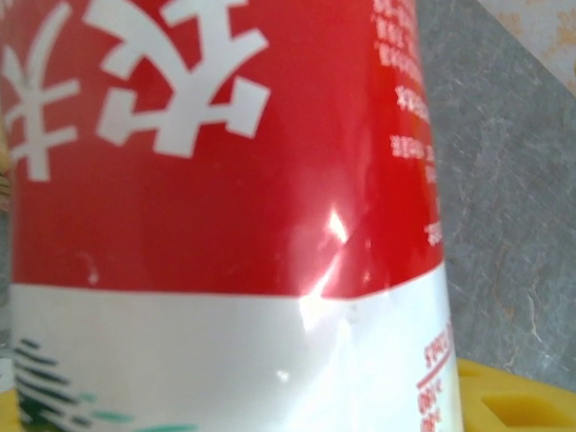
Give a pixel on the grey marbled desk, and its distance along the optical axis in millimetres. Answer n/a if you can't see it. (523, 235), 394 millimeters
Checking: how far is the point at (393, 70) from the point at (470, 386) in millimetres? 54 millimeters.
